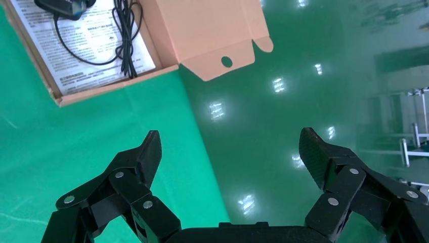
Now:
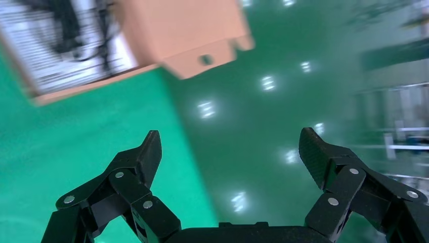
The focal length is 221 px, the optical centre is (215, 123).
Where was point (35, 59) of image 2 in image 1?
[58, 60]
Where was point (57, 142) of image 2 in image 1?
[77, 142]
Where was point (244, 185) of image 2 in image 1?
[254, 187]
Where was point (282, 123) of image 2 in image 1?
[295, 126]
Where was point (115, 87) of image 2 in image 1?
[133, 88]
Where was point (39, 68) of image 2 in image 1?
[61, 68]
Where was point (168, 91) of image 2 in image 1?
[185, 92]
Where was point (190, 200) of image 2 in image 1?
[204, 202]
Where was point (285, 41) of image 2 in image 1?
[301, 43]
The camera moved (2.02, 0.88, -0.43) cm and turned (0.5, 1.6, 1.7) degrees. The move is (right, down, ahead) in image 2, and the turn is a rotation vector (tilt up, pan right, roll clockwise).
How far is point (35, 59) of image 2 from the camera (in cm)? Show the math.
Same point in image 1: (58, 60)
Lens distortion: small
With the camera's turn undone = (58, 60) rotated by (-0.5, -1.6, -1.7) degrees = (47, 66)
Parallax in x = 47 − 35 = 12 px
Pixels from centre = 47 − 215 = -168 px
Depth = (focal length × move right − pixels from centre × move ahead) / parallax = (221 × 2.02 − (-168) × (-0.43)) / 12 = (446.42 − 72.24) / 12 = 374.18 / 12 = 31.2 cm
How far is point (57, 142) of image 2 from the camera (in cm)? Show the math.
Same point in image 1: (77, 142)
Lens distortion: small
With the camera's turn undone = (77, 142) rotated by (-0.5, -1.6, -1.7) degrees = (69, 149)
Parallax in x = 69 − 57 = 12 px
Pixels from centre = 69 − 215 = -146 px
Depth = (focal length × move right − pixels from centre × move ahead) / parallax = (221 × 2.02 − (-146) × (-0.43)) / 12 = (446.42 − 62.78) / 12 = 383.64 / 12 = 32.0 cm
